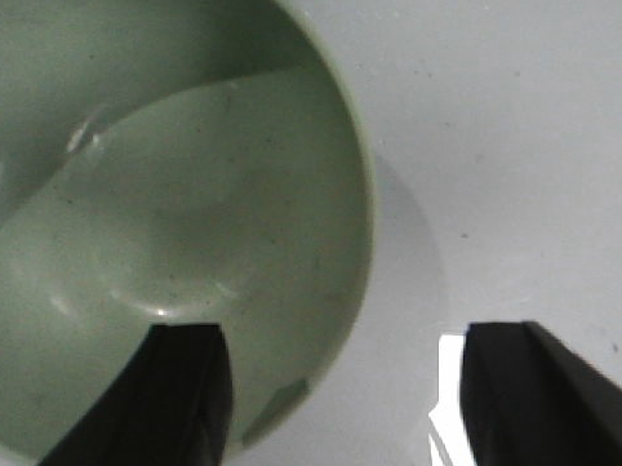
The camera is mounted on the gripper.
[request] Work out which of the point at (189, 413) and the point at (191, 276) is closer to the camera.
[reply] The point at (189, 413).
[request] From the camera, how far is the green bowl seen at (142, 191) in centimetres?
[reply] 22.1 cm.
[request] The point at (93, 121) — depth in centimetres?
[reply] 21.9 cm.
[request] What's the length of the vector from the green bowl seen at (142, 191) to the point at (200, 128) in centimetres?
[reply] 3.0 cm.
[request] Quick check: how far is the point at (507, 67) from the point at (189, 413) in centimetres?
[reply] 16.3 cm.
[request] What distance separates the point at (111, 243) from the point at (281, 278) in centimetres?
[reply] 6.2 cm.
